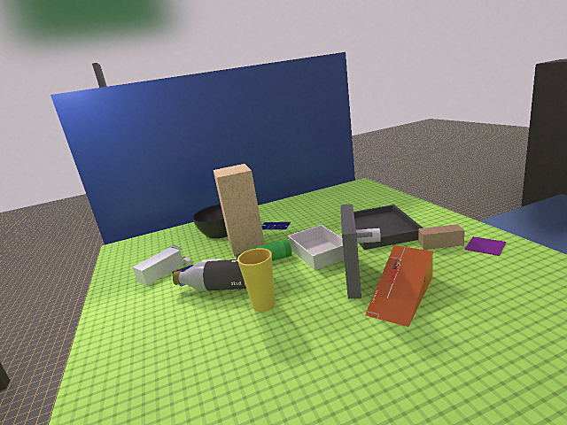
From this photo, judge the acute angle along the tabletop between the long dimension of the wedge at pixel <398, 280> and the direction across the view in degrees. 56 degrees.
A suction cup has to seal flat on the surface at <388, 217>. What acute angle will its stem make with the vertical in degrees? 1 degree.
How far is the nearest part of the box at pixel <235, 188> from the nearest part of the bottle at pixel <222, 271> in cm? 11.1 centimetres.
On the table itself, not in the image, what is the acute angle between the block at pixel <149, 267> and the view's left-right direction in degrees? 52 degrees.
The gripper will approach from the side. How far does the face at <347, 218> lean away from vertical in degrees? 90 degrees.
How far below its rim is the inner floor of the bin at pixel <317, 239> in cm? 3.4 centimetres.
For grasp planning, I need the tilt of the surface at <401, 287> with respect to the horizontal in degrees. 20 degrees.
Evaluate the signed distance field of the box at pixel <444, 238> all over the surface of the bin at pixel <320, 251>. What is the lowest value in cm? 16.3 centimetres.
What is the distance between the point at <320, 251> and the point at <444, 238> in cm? 28.4 centimetres.
